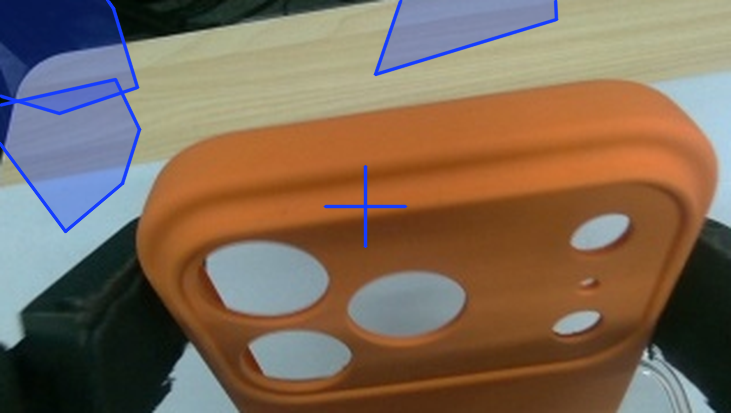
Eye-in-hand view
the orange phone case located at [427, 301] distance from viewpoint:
7.7 inches
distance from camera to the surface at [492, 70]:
10.4 inches
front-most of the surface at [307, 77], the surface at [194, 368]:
the surface at [194, 368]
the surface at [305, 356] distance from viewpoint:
7.8 inches
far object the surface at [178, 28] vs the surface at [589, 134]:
the surface at [178, 28]
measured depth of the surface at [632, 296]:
2.7 inches
